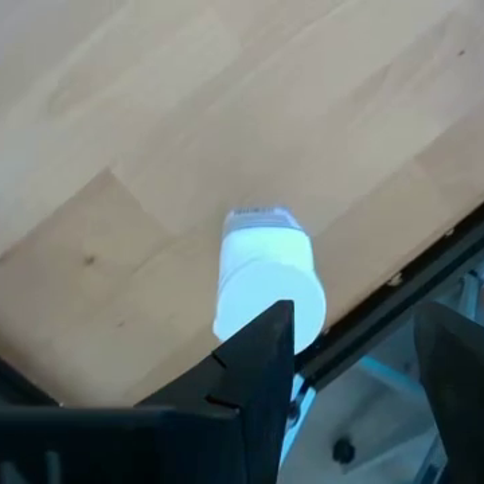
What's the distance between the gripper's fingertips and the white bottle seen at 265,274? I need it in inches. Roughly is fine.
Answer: Distance is 2 inches.
